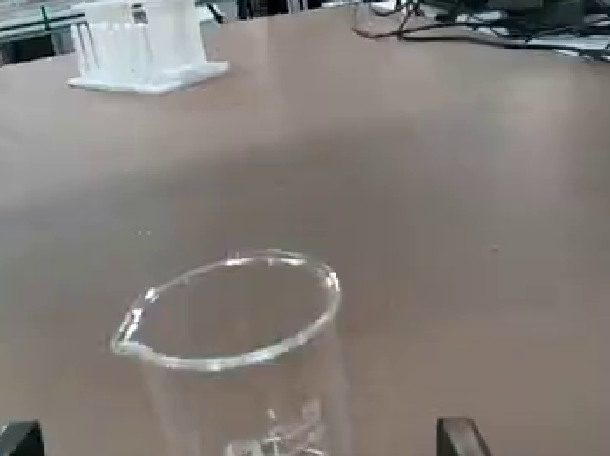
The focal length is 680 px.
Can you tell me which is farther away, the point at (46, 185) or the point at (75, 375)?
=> the point at (46, 185)
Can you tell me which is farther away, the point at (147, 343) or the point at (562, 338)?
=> the point at (147, 343)
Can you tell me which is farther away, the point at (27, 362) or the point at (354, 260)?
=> the point at (354, 260)
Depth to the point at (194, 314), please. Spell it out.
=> eleven inches
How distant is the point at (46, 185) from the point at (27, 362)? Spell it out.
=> ten inches
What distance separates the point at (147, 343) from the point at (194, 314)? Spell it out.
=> one inch
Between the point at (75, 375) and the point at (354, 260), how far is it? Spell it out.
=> five inches
